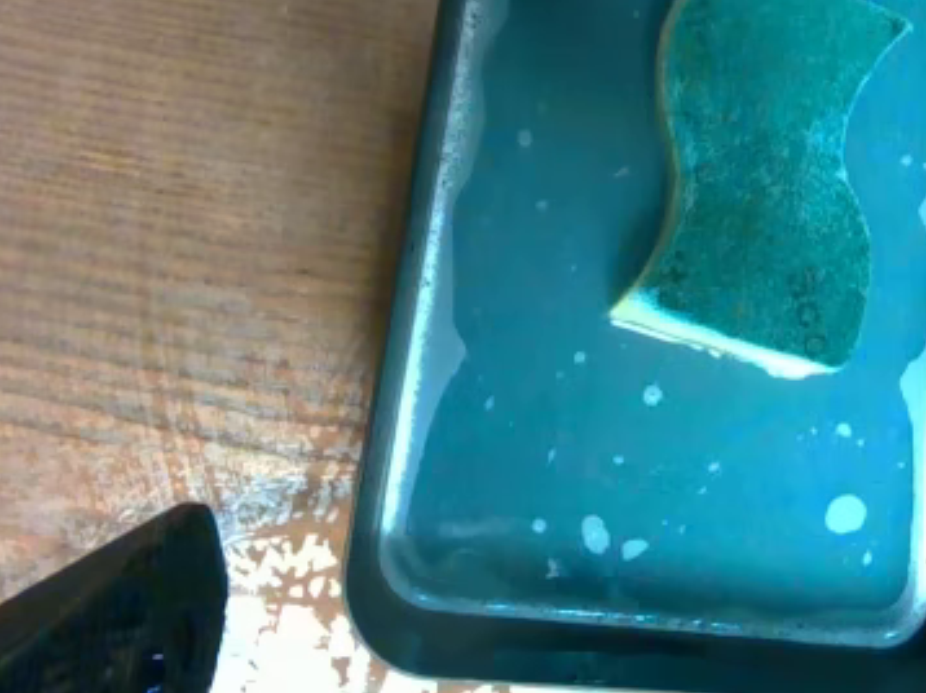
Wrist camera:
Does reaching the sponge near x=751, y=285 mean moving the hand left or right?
Right.
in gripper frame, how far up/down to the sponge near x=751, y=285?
Down 42 millimeters.
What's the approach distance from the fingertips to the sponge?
Around 143 millimeters.
